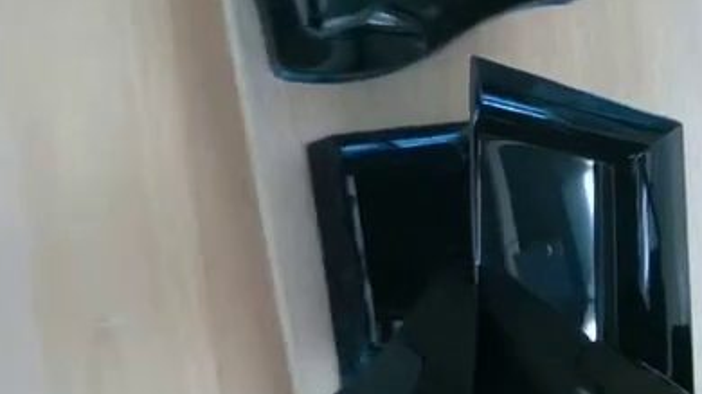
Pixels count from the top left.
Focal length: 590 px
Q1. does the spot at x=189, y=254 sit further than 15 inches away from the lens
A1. Nope

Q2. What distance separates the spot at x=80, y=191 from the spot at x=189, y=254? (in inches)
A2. 1.5 inches

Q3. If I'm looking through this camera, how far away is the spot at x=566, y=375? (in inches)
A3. 2.5 inches

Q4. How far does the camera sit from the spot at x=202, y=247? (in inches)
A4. 7.8 inches

